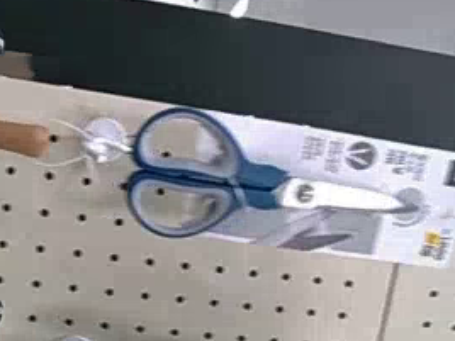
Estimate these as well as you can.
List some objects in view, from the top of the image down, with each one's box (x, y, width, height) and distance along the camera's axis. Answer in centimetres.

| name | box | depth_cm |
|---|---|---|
| blue-handled scissors | [127, 107, 284, 131] | 20.6 |
| white suction hook | [81, 117, 51, 46] | 28.0 |
| white suction hook | [394, 188, 37, 39] | 22.2 |

